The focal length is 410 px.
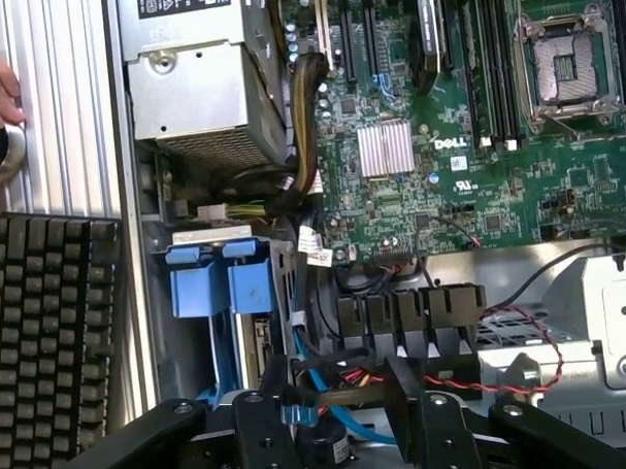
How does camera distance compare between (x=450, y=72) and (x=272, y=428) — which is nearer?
(x=272, y=428)

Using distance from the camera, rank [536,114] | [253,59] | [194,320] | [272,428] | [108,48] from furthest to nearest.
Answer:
[536,114], [194,320], [253,59], [108,48], [272,428]

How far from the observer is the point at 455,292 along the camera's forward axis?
27.3 cm

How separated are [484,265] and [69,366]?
0.39 metres

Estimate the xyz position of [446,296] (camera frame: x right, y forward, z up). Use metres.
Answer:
(0.091, 0.278, -0.042)

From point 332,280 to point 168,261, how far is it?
177 millimetres

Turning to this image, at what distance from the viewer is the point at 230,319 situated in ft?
0.85

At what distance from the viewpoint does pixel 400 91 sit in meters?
0.35

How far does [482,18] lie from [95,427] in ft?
1.61

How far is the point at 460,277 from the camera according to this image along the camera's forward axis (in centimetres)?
35.8

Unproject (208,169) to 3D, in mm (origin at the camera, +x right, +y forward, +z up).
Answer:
(-76, 297, 47)

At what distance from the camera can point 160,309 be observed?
225 millimetres

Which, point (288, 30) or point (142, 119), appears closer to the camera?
point (142, 119)

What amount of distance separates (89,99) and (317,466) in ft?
1.28

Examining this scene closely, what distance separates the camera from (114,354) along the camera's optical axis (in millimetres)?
375

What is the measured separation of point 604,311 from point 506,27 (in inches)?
9.54

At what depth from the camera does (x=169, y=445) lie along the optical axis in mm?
87

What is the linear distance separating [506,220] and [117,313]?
0.36m

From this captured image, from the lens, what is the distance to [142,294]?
21.1 centimetres

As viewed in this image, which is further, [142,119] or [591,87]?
[591,87]

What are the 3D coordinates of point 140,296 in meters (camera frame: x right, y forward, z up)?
(-0.091, 0.211, -0.033)

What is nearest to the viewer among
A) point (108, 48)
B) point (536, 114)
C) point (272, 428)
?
point (272, 428)

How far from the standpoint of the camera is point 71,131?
40.1 centimetres
